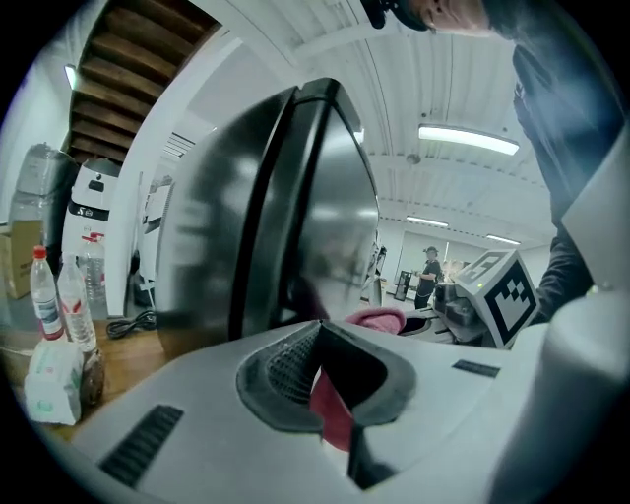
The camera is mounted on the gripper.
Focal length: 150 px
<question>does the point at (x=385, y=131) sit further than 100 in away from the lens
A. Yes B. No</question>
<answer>B.</answer>
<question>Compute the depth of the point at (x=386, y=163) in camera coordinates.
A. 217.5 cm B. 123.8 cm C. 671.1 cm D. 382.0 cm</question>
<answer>A.</answer>
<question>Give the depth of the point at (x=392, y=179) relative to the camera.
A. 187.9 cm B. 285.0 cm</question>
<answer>B.</answer>
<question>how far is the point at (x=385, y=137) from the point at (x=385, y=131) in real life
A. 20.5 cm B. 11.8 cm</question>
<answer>B.</answer>
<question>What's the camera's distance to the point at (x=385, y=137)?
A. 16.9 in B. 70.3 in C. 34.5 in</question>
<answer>B.</answer>
